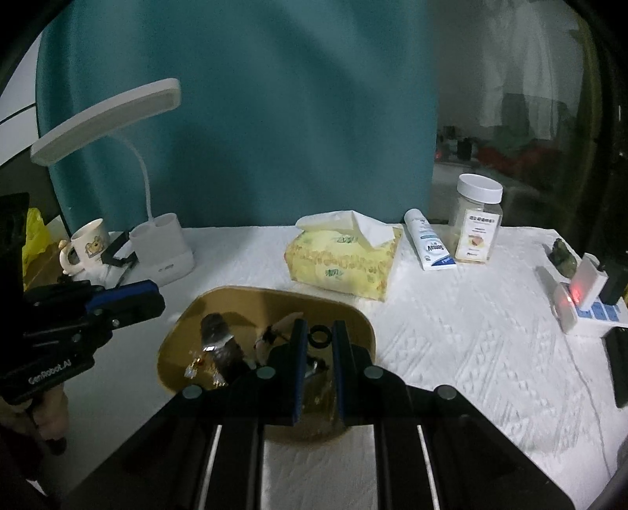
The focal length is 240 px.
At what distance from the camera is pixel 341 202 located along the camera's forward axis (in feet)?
1.194

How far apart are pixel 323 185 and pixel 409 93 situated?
7.20 inches

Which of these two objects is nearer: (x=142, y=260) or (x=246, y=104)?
(x=246, y=104)

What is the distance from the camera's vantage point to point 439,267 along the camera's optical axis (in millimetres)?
290

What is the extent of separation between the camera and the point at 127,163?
0.358 metres

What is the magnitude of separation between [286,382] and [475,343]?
21.3 centimetres

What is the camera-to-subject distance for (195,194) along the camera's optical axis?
0.393m

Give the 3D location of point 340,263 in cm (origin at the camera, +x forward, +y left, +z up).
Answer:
(24.8, -2.3, -0.1)

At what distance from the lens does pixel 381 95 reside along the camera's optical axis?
0.226 m

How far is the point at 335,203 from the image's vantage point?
0.367 meters

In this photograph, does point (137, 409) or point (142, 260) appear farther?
point (142, 260)

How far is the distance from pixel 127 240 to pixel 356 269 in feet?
1.726

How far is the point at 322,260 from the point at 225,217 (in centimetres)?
25.7

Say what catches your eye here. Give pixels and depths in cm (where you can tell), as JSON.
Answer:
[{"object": "yellow tissue pack", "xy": [345, 255], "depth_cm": 24.8}, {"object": "tube", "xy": [428, 243], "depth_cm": 30.9}, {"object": "red light", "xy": [570, 299]}, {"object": "white-lidded jar", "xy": [477, 220], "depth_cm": 25.2}, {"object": "white desk lamp", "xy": [165, 243], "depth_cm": 32.7}, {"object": "black ring", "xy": [319, 336]}]

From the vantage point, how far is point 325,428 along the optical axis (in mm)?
153

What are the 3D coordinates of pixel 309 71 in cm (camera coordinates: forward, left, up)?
(22.0, 0.9, 22.7)

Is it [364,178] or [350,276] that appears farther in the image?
[364,178]

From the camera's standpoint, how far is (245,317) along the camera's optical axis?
23.3 centimetres
